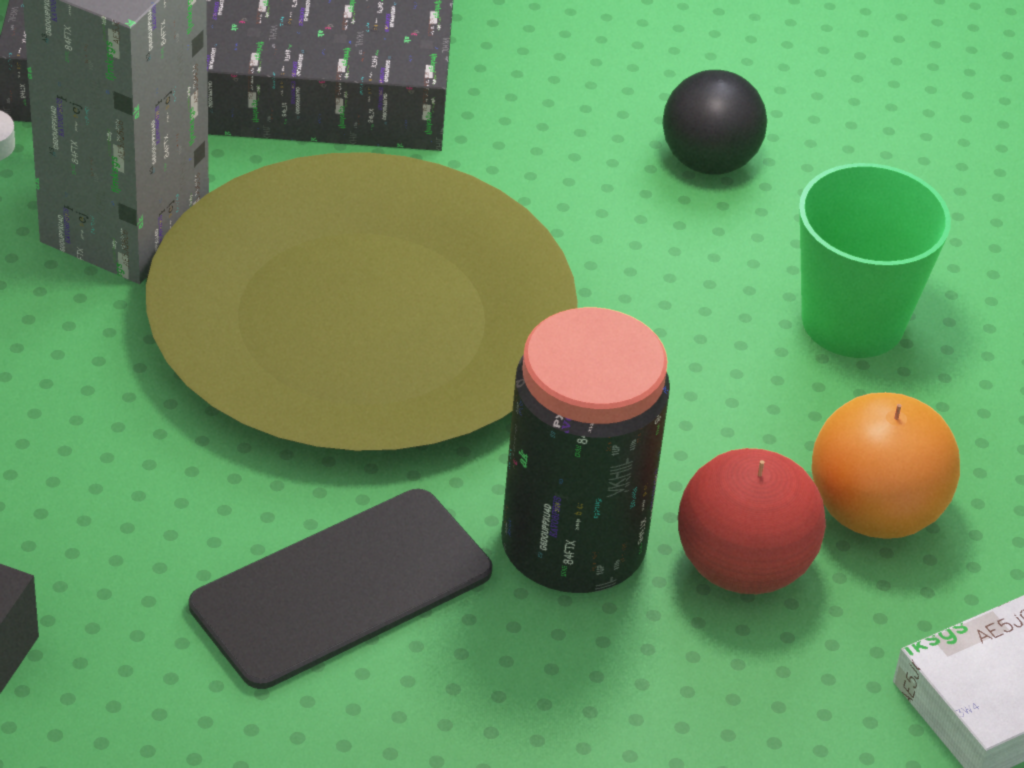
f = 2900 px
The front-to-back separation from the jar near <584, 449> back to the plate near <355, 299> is 24 cm.
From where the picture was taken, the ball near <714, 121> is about 182 cm away.
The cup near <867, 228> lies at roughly 177 cm from the camera.
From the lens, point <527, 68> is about 193 cm away.
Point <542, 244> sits 178 cm from the camera.
